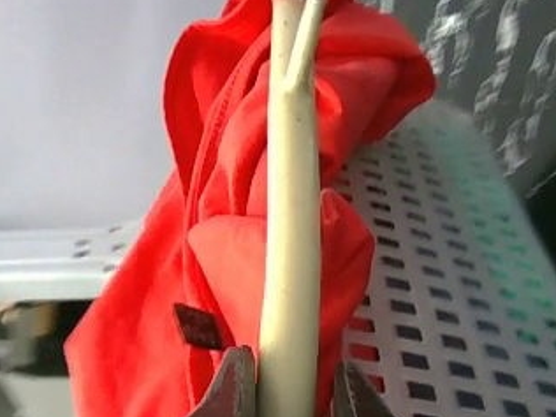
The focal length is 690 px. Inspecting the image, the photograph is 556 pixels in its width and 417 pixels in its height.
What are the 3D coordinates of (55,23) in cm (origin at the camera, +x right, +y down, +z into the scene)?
(-23.5, -19.4, 76.3)

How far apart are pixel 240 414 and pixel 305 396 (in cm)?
2.7

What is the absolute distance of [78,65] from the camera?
794 mm

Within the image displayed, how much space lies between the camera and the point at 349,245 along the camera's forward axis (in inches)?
6.97

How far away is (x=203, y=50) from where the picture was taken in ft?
0.941

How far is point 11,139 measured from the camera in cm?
84.4

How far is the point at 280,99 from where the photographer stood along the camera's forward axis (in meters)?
0.164

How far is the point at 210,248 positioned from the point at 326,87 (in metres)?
0.064

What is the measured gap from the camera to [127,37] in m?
0.779

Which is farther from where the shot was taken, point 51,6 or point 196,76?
point 51,6

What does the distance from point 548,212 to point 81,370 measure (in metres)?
0.228

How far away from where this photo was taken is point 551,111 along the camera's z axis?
345 mm

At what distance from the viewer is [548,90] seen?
13.85 inches

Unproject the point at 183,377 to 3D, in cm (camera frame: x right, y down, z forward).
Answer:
(-3.5, 6.2, 25.1)

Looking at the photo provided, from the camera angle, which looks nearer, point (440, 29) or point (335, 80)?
point (335, 80)

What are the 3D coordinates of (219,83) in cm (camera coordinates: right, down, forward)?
(-2.4, -5.0, 28.7)

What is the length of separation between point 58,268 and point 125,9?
0.331 meters

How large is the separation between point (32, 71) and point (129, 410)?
2.017 ft

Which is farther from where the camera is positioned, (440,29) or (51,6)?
(51,6)

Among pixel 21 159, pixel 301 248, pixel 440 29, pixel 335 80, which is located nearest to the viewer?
pixel 301 248

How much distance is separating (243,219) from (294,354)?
0.078 metres

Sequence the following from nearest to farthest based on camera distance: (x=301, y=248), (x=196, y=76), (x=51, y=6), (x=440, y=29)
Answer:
(x=301, y=248), (x=196, y=76), (x=440, y=29), (x=51, y=6)

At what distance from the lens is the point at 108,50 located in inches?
30.91
